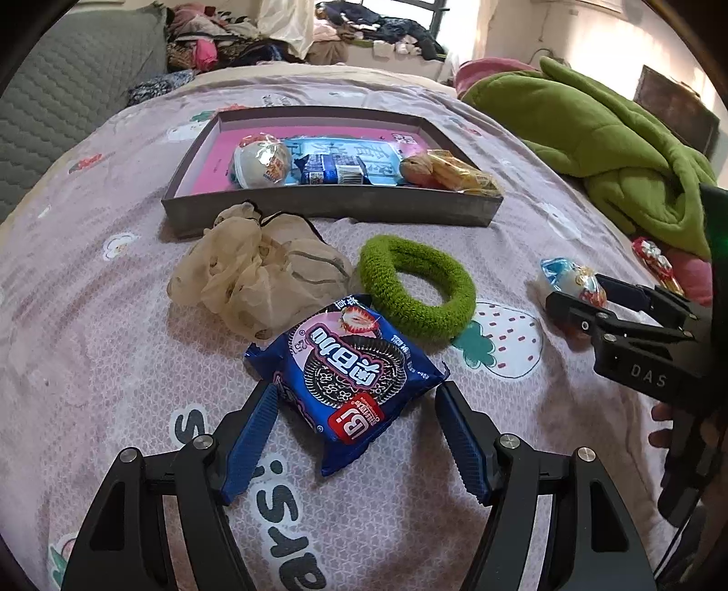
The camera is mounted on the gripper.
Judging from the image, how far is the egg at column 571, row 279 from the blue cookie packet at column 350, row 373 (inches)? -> roughly 6.6 in
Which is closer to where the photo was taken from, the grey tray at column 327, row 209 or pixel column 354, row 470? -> Pixel column 354, row 470, it seems.
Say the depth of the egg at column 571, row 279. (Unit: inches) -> 6.2 in.
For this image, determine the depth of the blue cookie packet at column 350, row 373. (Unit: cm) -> The camera is 10.8 cm from the blue cookie packet at column 350, row 373.
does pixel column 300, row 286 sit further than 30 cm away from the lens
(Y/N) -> N.
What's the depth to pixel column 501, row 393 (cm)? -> 13.1 cm.
